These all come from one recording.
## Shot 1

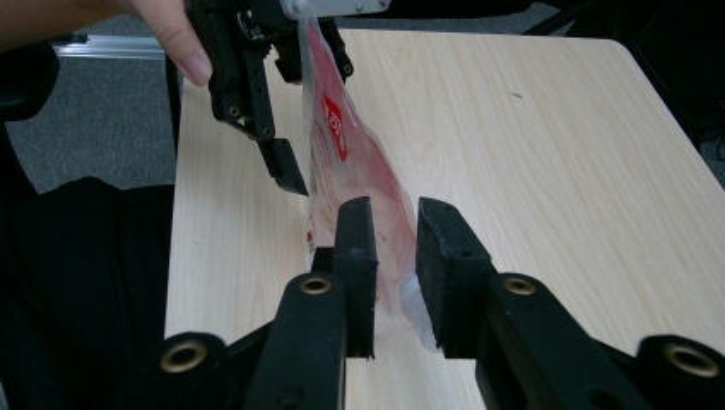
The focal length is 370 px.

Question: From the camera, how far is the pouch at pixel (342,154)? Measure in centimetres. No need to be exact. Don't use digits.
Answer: sixteen centimetres

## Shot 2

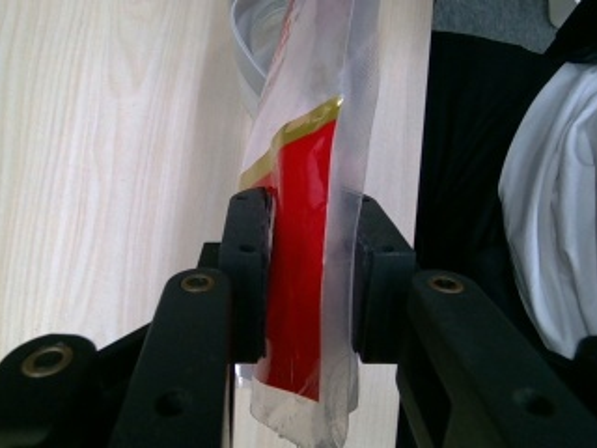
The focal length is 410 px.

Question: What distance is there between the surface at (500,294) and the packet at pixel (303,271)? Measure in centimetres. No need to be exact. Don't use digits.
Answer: thirty-three centimetres

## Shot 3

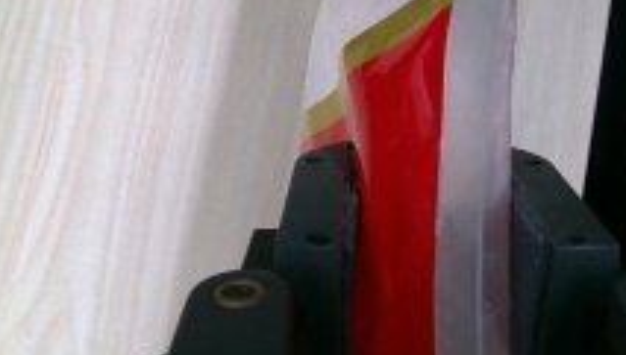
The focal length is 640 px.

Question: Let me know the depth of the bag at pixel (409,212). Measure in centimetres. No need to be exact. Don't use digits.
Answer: nine centimetres

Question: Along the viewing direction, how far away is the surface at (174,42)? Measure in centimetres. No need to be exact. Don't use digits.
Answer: thirty-four centimetres

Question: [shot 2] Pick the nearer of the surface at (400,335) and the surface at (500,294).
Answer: the surface at (400,335)

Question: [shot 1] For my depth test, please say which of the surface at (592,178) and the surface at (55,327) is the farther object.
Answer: the surface at (592,178)

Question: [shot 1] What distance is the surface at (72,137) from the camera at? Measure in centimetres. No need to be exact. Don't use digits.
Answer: one hundred centimetres

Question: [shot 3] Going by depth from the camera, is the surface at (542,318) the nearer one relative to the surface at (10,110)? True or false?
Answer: true

